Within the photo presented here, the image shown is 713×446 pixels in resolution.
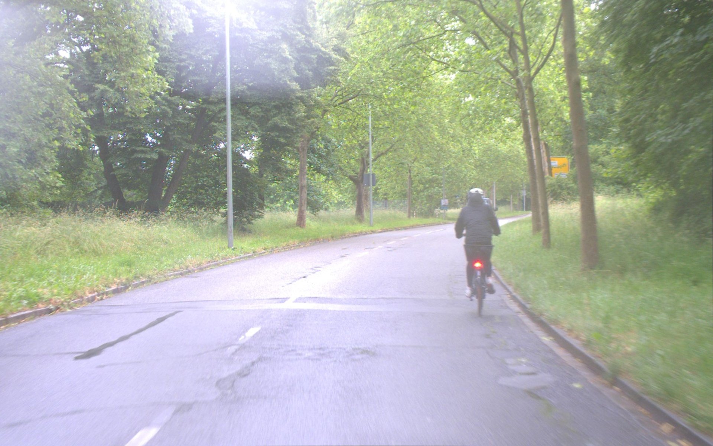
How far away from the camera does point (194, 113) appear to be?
52.7 m

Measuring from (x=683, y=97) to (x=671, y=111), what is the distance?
8.23 ft

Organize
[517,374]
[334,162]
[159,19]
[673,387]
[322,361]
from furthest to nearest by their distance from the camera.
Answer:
[334,162] → [159,19] → [322,361] → [517,374] → [673,387]

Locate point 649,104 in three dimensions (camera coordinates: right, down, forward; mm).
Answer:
(7726, -2966, 33274)

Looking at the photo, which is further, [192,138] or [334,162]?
[334,162]

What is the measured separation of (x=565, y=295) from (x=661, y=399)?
9.41m

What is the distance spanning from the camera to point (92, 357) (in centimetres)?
1348

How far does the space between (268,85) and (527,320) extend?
3339cm

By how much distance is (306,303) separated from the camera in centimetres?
1991

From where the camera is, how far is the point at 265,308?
19.4m

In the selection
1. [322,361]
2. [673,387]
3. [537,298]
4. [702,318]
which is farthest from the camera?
[537,298]

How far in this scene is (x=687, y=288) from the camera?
57.0ft

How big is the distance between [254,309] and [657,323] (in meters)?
7.30

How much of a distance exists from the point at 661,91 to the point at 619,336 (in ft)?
67.8

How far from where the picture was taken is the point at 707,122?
91.8 feet

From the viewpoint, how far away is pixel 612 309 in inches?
610

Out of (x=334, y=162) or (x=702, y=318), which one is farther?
(x=334, y=162)

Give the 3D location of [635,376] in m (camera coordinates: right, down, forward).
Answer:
(2.35, 1.32, 10.66)

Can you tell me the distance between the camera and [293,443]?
27.6 feet

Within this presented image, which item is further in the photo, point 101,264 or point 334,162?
point 334,162

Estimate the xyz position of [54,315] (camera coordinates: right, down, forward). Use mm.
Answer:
(-4459, 1434, 18953)

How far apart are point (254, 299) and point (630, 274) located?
20.6ft

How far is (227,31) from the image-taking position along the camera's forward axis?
1880 inches
